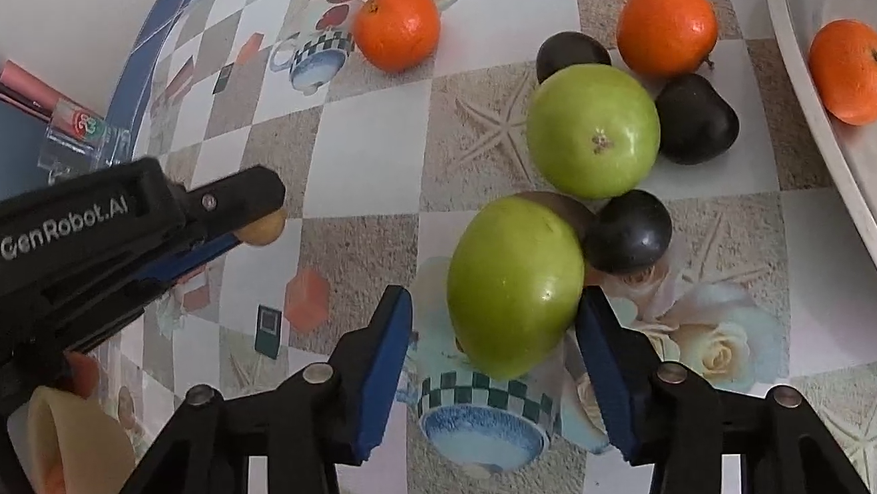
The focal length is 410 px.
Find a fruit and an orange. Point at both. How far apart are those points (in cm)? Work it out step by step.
Fruit: pixel (592, 119), depth ≈ 9.4 cm
Orange: pixel (666, 26), depth ≈ 11.0 cm
Gap across the image ≈ 4.5 cm
Depth gap = 11.0 − 9.4 = 1.6 cm
Straight-line distance = √(gap across the image² + depth gap²) = √(4.5² + 1.6²) = 4.8 cm
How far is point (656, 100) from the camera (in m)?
0.119
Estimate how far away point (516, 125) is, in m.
0.154
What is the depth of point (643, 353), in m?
0.082
